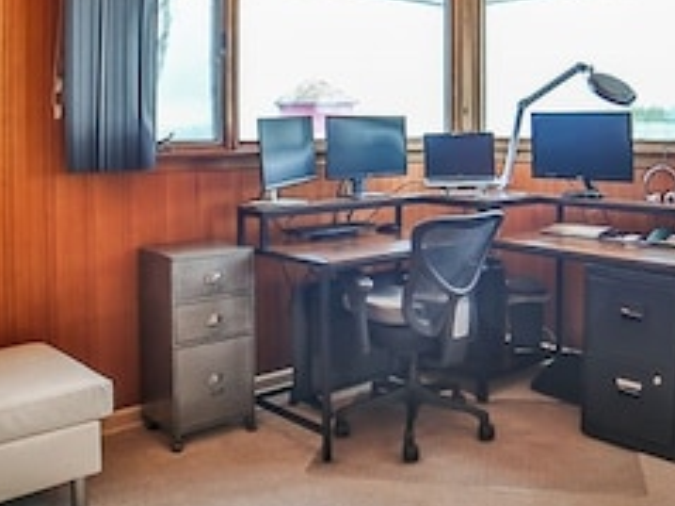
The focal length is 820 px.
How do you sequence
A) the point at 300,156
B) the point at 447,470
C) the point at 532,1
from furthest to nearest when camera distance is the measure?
the point at 532,1 > the point at 300,156 > the point at 447,470

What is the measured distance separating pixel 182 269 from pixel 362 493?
1.20 meters

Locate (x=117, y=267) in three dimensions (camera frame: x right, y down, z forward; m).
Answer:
(-0.97, 0.04, 3.83)

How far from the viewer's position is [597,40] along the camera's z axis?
445cm

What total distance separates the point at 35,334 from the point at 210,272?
0.75 m

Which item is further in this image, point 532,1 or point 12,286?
point 532,1

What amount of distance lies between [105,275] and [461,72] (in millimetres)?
2541

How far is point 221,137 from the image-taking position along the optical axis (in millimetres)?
4081

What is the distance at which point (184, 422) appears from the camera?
367 cm

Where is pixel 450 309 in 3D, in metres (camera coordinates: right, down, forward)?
(0.49, 0.22, 3.48)

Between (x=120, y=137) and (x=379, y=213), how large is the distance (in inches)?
63.5

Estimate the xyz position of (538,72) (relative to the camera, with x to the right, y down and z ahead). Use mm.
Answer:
(1226, -1104, 4795)

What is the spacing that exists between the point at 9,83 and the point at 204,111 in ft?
3.01

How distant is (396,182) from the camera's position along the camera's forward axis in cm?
474

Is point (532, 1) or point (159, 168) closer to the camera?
point (159, 168)

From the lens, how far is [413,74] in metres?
4.97

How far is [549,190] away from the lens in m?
4.66

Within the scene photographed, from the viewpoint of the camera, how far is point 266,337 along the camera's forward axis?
4.32 metres

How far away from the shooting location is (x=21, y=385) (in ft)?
9.91

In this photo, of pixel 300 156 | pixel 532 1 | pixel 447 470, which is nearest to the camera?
pixel 447 470

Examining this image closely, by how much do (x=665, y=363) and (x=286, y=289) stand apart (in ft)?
6.18

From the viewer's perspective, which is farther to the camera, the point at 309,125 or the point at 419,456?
the point at 309,125

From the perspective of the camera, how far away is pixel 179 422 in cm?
364
